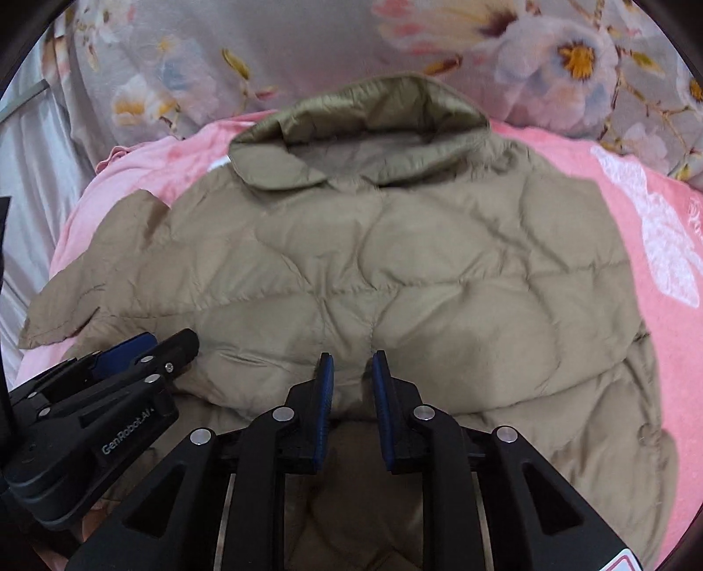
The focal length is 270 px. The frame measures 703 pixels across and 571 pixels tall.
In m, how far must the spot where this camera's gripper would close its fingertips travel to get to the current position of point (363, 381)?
0.010

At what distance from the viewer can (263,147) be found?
252mm

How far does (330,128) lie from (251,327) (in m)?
0.219

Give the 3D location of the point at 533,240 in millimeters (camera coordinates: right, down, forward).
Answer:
(112, -33, 140)

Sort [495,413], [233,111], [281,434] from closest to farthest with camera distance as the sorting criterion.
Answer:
[281,434]
[495,413]
[233,111]

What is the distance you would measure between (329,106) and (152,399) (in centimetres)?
26.3

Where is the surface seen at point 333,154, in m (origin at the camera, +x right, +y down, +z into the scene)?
(-0.021, -0.148, 0.263)

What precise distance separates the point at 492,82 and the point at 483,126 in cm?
16.1

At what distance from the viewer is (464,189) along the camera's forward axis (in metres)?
0.171

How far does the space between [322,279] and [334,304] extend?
18 millimetres

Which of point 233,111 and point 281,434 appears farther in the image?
point 233,111

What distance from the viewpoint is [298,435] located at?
7.2 cm

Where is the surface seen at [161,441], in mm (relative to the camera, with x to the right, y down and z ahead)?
(-107, 83, 107)

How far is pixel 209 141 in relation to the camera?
0.374 metres

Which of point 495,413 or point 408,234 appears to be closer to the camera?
point 495,413

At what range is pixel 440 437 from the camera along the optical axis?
0.215 feet

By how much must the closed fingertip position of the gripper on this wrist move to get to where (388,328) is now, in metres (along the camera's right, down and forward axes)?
(0.017, -0.019, 0.005)

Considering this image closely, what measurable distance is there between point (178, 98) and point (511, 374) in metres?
0.600

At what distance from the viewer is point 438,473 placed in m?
0.053

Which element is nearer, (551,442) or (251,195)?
(551,442)

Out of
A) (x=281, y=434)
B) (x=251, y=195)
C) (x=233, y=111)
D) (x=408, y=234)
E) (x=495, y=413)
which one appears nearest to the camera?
(x=281, y=434)

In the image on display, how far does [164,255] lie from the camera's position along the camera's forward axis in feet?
0.655

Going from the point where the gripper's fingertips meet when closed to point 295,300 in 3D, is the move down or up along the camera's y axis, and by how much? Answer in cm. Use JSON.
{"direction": "up", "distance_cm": 3.3}

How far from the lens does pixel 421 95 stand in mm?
184

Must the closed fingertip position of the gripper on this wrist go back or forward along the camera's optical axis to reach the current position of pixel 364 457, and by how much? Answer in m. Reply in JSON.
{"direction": "back", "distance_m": 0.032}

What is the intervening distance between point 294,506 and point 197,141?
0.526 meters

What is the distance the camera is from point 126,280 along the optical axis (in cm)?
19.4
